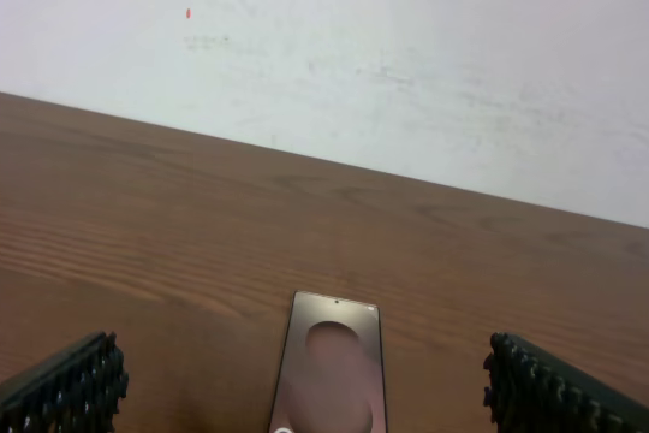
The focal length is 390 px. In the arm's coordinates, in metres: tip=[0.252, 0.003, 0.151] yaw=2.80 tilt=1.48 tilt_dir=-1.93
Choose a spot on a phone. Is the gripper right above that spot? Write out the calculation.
Phone: at (328, 395)
Going straight down, the gripper lands: below the image
Offset right in the image ≈ 0.049 m
Offset up in the image ≈ 0.105 m
Image right, in the arm's axes = (cos(yaw), sin(yaw)) = (cos(2.80), sin(2.80)) = (-0.942, 0.335)
Image up, in the arm's axes = (-sin(yaw), cos(yaw)) = (-0.335, -0.942)
Move = offset right * image right + offset up * image up = 0.049 * (-0.942, 0.335) + 0.105 * (-0.335, -0.942) = (-0.081, -0.082) m
Goal = tip + move = (0.252, 0.003) + (-0.081, -0.082) = (0.171, -0.079) m
Distance to move = sqrt((-0.081)^2 + (-0.082)^2) = 0.115 m
Lined up (within 0.02 m)? 0.115 >= 0.02, so no
